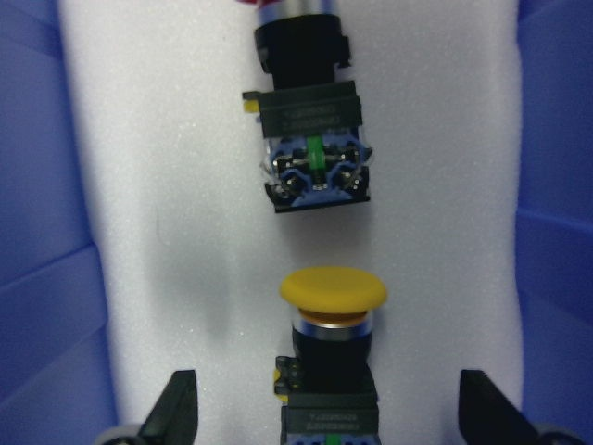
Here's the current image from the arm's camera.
[request] I need the actual distance from point (129, 406) to point (440, 413), not the on-screen one. In m, please.
[reply] About 0.134m.
[request] Which of point (522, 205) and point (15, 26) is at the greater distance from the camera?
[reply] Point (522, 205).
[request] Which of point (59, 59) or point (440, 413) is the shorter distance from the camera?
[reply] Point (59, 59).
[request] Give the depth of point (559, 279) relative to the camera. In m, please.
[reply] About 0.148m.
[request] So how far is point (15, 26) from point (59, 59)? In m, please.
[reply] About 0.023m.
